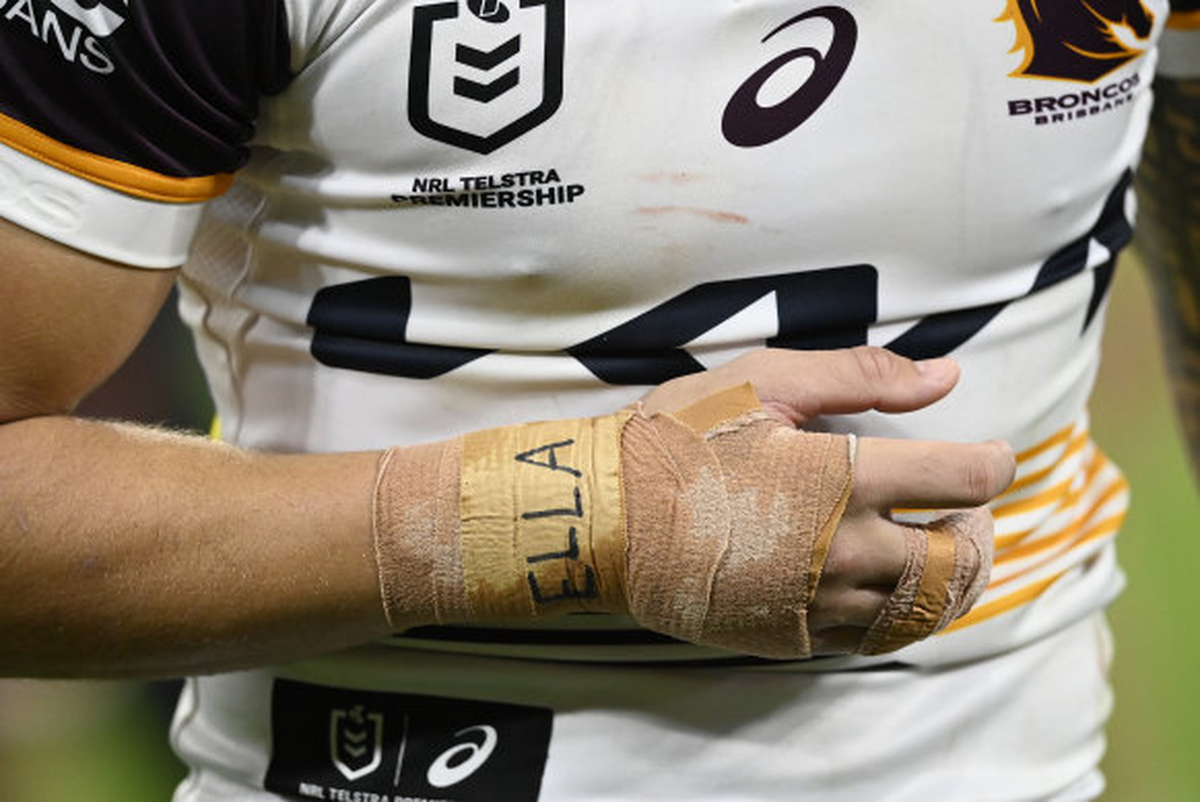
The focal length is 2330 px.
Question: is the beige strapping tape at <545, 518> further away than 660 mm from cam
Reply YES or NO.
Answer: YES

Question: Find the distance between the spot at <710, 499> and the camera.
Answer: around 884 mm

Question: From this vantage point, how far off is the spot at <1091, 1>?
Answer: around 969 mm

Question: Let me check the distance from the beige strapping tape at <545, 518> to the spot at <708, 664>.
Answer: around 138 mm

